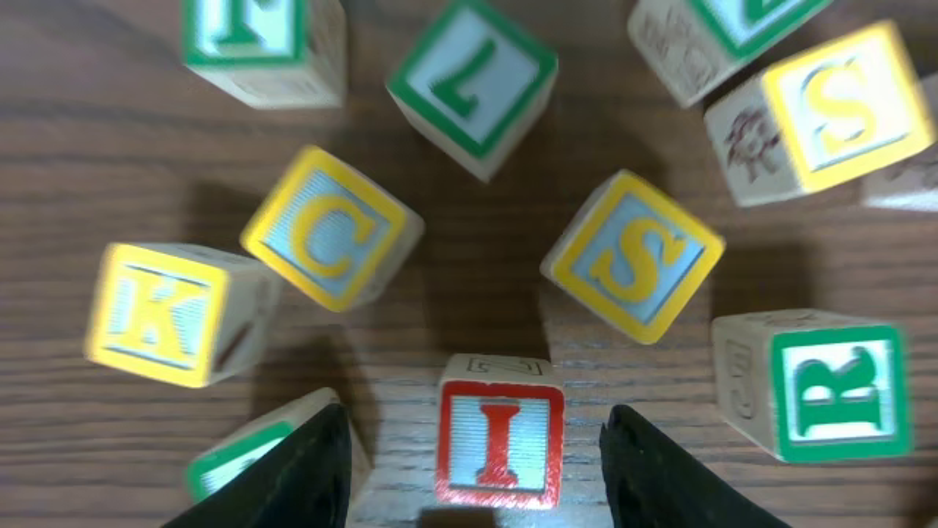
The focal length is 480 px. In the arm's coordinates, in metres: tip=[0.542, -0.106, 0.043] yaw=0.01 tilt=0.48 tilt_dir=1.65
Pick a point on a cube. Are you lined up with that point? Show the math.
Cube: pixel (812, 396)
Spot straight below the gripper: (470, 411)
Error right in the picture ~ 0.078 m
Error up in the picture ~ 0.004 m
Picture right, in the arm's axes = (cos(yaw), sin(yaw)) = (cos(0.01), sin(0.01)) = (1.000, 0.010)
Picture up, in the arm's axes = (-sin(yaw), cos(yaw)) = (-0.010, 1.000)
Move = error right * picture right + error up * picture up = 0.078 * (1.000, 0.010) + 0.004 * (-0.010, 1.000) = (0.078, 0.005) m
Goal = tip + move = (0.542, -0.106) + (0.078, 0.005) = (0.620, -0.101) m
Length of the move = sqrt(0.078**2 + 0.005**2) = 0.078 m
Lined up (within 0.02 m)? 0.078 >= 0.02, so no
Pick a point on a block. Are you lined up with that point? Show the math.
Block: pixel (633, 257)
Spot straight below the gripper: (470, 411)
Error right in the picture ~ 0.036 m
Error up in the picture ~ 0.036 m
Picture right, in the arm's axes = (cos(yaw), sin(yaw)) = (cos(0.01), sin(0.01)) = (1.000, 0.010)
Picture up, in the arm's axes = (-sin(yaw), cos(yaw)) = (-0.010, 1.000)
Move = error right * picture right + error up * picture up = 0.036 * (1.000, 0.010) + 0.036 * (-0.010, 1.000) = (0.036, 0.036) m
Goal = tip + move = (0.542, -0.106) + (0.036, 0.036) = (0.578, -0.070) m
Length of the move = sqrt(0.036**2 + 0.036**2) = 0.051 m
Lined up (within 0.02 m)? 0.051 >= 0.02, so no
